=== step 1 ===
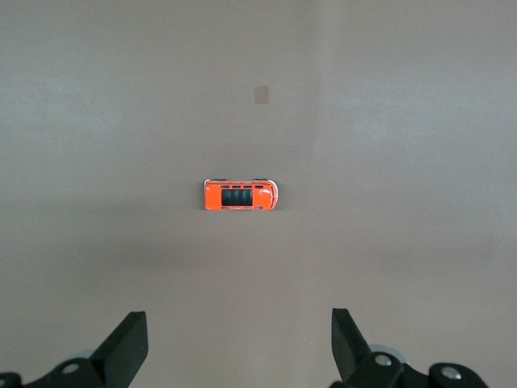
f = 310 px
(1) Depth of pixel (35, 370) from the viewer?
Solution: The depth is 591 millimeters.
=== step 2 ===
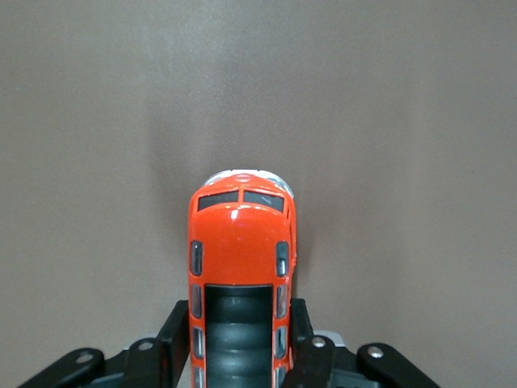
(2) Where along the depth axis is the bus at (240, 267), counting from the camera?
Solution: Approximately 122 millimeters.
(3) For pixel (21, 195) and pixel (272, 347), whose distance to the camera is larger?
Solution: Pixel (21, 195), I'd say.
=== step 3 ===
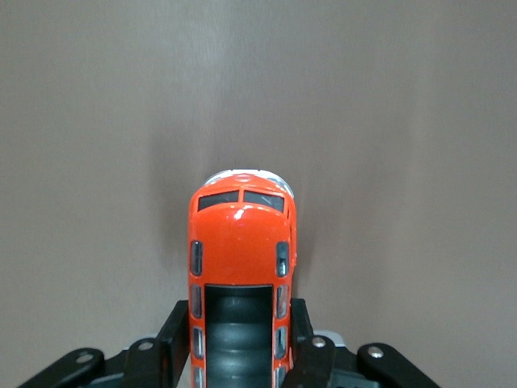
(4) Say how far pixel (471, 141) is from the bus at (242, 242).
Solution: 148 millimeters
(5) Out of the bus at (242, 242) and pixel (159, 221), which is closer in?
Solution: The bus at (242, 242) is nearer.
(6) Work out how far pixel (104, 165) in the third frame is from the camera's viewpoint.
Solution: The camera is 167 millimeters from pixel (104, 165) in the third frame.
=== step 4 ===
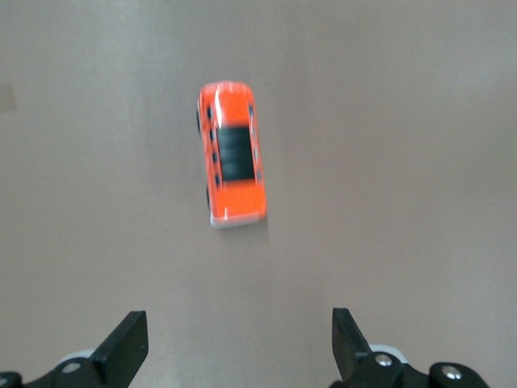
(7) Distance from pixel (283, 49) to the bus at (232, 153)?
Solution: I'd say 137 millimeters.
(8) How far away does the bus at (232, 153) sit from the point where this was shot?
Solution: 261 millimeters or so.
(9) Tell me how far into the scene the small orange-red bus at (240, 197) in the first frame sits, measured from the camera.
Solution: 509 millimeters or so.
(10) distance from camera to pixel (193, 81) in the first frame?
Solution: It's roughly 533 millimeters from the lens.
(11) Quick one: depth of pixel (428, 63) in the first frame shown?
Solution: It's roughly 544 millimeters from the lens.
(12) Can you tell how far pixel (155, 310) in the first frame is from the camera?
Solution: Depth: 584 millimeters.
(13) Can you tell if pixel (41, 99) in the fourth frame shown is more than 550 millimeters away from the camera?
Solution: no
